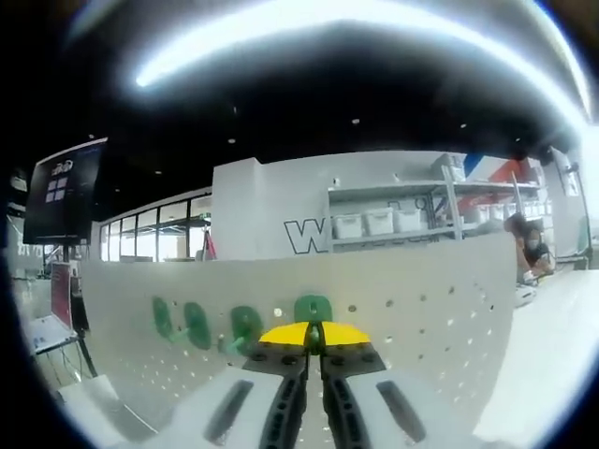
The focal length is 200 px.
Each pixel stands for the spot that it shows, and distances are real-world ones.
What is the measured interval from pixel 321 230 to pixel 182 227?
2.948 meters

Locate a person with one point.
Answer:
(529, 253)

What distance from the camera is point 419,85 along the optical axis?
1520 millimetres

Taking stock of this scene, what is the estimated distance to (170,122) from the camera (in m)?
1.694

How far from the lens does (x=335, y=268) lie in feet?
0.421

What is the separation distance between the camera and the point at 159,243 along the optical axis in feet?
11.440

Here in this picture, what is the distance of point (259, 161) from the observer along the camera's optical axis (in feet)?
9.437

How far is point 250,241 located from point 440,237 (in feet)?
8.428

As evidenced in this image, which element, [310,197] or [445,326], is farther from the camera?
[310,197]

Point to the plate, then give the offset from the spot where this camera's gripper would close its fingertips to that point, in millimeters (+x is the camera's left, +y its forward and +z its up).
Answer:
(421, 318), offset (-67, -12, -8)

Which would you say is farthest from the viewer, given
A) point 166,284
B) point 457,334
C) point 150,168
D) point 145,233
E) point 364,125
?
point 145,233

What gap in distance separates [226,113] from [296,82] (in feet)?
2.879

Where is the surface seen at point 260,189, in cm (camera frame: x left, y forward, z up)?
(73.0, 274.2, 57.7)

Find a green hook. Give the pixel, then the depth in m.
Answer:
[312,309], 0.122 m

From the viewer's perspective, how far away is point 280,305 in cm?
12.9

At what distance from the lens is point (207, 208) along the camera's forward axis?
347.4cm

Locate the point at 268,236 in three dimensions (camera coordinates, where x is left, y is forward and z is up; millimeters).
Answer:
(601, 2702, -92)

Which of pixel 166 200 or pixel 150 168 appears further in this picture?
pixel 166 200

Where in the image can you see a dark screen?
(61,192)

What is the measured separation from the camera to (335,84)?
5.358 ft

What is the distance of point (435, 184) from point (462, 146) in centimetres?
142.6
